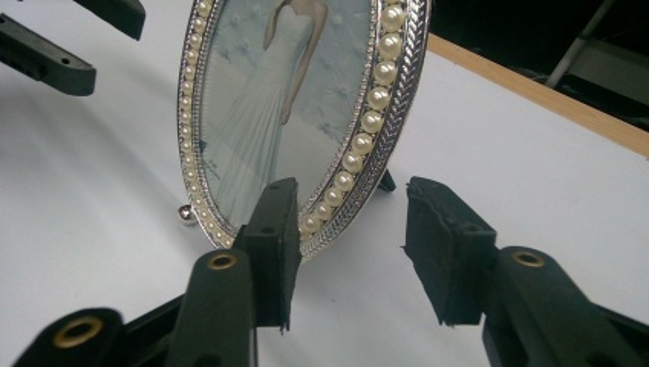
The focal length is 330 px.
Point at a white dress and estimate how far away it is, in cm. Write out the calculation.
Position in the image: (239, 155)
Opposite edges: (225, 218), (269, 44)
Size in the image = sqrt((269 - 225)**2 + (218 - 44)**2) = 179 px
Actual size ~ 8.8 cm
Distance = focal length * actual size / size in the image = 330 * 8.8 / 179 = 16.2 cm
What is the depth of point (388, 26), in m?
0.10
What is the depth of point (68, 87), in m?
0.16
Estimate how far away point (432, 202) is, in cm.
8.6
